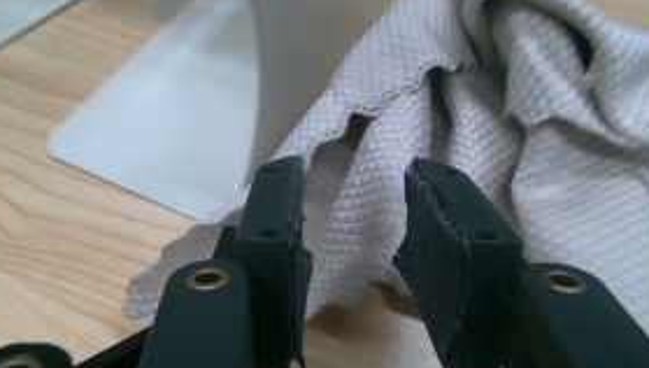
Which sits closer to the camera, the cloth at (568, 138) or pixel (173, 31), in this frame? the cloth at (568, 138)
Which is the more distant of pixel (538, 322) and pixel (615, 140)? pixel (615, 140)
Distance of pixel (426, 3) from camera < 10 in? yes
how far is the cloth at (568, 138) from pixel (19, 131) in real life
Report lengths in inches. 7.6 in
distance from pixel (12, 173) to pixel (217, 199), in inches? 3.1 in
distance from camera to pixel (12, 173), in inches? 7.1 in
